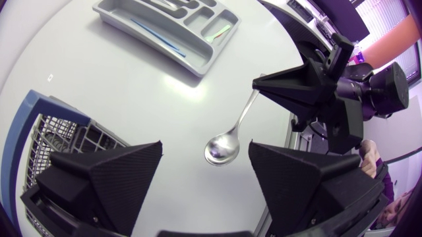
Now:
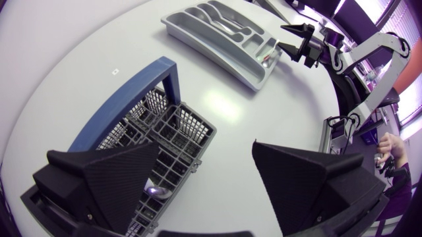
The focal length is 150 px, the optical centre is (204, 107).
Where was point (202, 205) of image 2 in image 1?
[154, 213]
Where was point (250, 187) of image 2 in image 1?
[204, 190]
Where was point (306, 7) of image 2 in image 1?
out of view
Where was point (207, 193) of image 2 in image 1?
[156, 201]
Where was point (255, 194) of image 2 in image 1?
[211, 196]
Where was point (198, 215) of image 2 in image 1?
[154, 223]
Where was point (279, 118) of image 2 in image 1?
[233, 104]
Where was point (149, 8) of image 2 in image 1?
out of view
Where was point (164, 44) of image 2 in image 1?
[99, 35]
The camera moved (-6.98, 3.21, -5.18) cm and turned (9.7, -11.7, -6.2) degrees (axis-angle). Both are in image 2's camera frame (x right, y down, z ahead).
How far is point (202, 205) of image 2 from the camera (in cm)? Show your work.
In image 1: (154, 213)
Lens distortion: too large to triangulate
Estimated depth ≈ 25.2 cm
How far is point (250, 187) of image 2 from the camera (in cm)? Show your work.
In image 1: (204, 190)
Lens distortion: too large to triangulate
Estimated depth ≈ 28.2 cm
